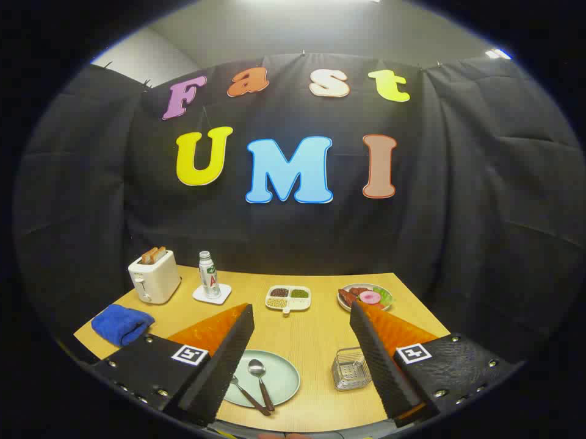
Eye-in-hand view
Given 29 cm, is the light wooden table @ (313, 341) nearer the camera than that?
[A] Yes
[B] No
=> B
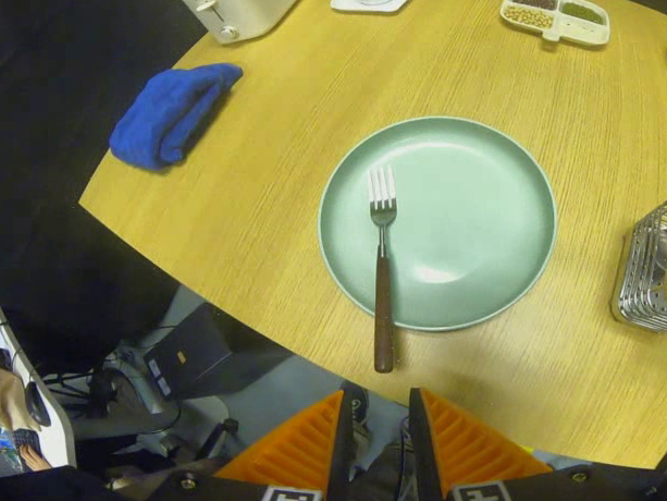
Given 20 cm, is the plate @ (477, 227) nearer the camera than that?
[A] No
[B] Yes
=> A
